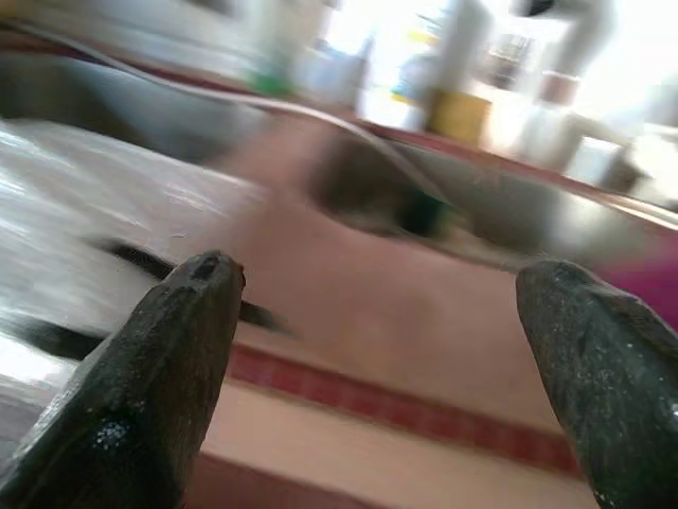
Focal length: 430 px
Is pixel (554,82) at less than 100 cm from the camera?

Yes

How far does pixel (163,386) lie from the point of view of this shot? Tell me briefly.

Approximately 6.1 cm.

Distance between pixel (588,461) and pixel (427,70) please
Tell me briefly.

approx 61.6 cm

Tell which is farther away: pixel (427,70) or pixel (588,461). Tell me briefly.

The farther one is pixel (427,70).

